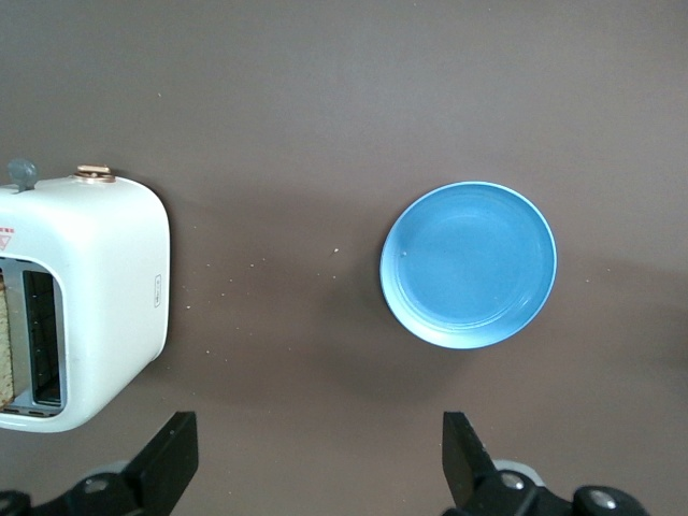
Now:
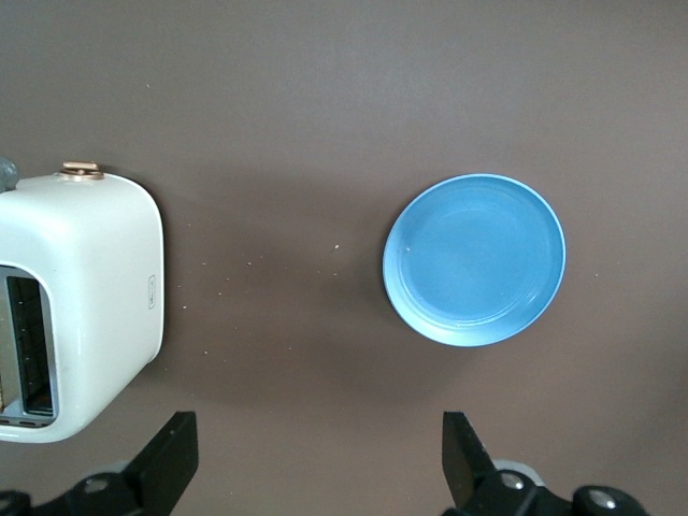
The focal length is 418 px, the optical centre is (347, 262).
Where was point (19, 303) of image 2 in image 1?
[33, 297]
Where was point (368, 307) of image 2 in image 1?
[365, 310]
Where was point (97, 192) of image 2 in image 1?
[109, 195]
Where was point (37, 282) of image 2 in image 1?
[51, 276]
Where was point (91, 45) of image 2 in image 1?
[107, 56]
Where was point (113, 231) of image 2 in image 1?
[123, 230]
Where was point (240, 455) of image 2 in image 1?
[239, 454]
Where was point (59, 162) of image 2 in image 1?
[73, 165]
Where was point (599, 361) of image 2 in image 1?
[591, 366]
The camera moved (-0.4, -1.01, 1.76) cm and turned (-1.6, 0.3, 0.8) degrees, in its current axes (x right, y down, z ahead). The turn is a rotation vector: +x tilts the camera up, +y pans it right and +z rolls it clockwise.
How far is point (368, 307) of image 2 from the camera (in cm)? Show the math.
Match in image 1: (365, 310)
Lens distortion: small
Corrected for the turn = (365, 310) rotated by (1.6, -0.3, -0.8) degrees = (363, 298)
Parallax in y = 298 - 307 = -9 px, too small to triangulate
Depth ~ 49.9 cm
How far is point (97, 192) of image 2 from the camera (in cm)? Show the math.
Match in image 1: (109, 195)
Lens distortion: small
Corrected for the turn = (109, 195) rotated by (1.6, -0.3, -0.8) degrees = (104, 186)
Parallax in x = 104 - 97 = 7 px, too small to triangulate
Depth ~ 38.3 cm
